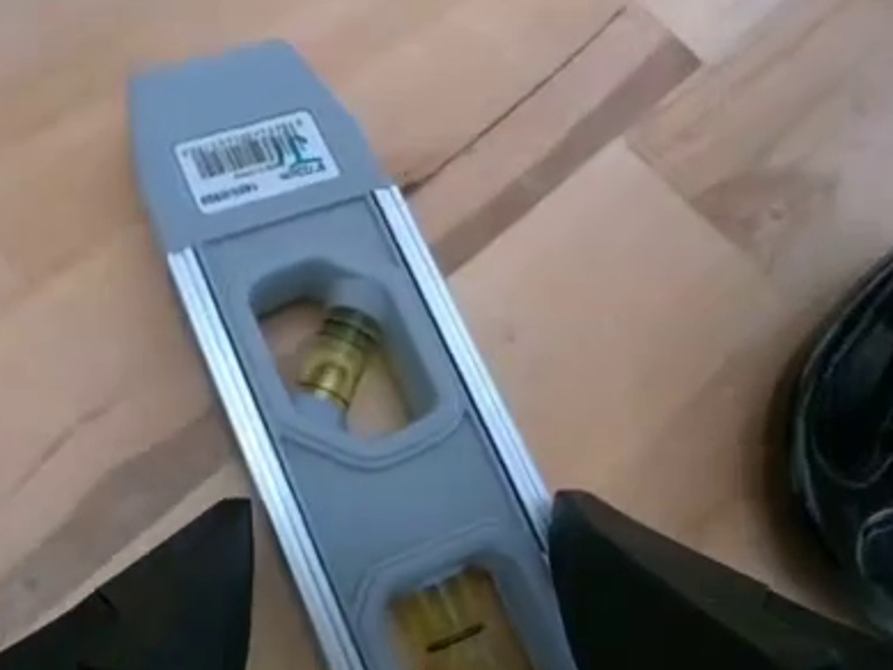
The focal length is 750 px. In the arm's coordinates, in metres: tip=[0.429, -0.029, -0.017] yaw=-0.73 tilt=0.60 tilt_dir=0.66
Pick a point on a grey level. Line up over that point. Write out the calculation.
Grey level: at (345, 423)
Where the gripper would land: (407, 536)
Gap right in the image: about -0.011 m
Gap up in the image: about 0.013 m
Image right, in the arm's axes = (cos(yaw), sin(yaw)) = (cos(-0.73), sin(-0.73)) = (0.745, -0.667)
Image up, in the arm's axes = (-sin(yaw), cos(yaw)) = (0.667, 0.745)
Move = gap right * image right + gap up * image up = -0.011 * (0.745, -0.667) + 0.013 * (0.667, 0.745) = (0.000, 0.017) m
Goal = tip + move = (0.429, -0.029) + (0.000, 0.017) = (0.429, -0.012) m
Distance to move = sqrt(0.000^2 + 0.017^2) = 0.017 m
Lined up already (within 0.02 m)? 0.017 < 0.02, so yes
